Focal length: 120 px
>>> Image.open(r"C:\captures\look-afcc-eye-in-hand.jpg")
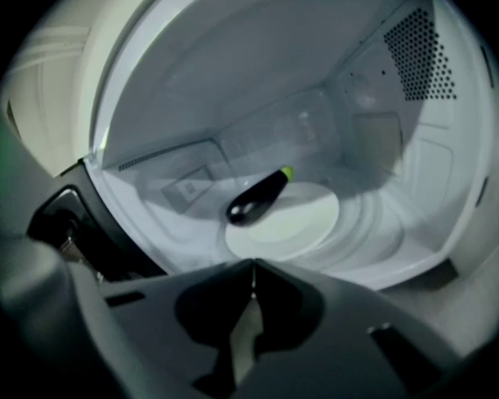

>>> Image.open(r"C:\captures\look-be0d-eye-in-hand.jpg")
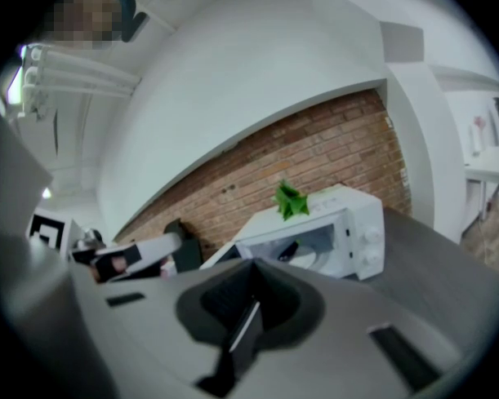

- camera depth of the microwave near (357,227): 22.9 centimetres
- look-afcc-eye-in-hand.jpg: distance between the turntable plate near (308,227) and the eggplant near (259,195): 8.0 centimetres
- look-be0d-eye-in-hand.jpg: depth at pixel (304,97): 42.8 centimetres
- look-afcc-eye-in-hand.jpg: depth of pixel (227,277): 6.8 centimetres
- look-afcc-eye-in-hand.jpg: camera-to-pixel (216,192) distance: 28.6 centimetres
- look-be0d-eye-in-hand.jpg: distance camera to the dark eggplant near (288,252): 45.8 centimetres
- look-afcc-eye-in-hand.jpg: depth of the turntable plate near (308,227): 12.8 centimetres
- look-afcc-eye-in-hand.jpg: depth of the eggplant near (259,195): 17.7 centimetres
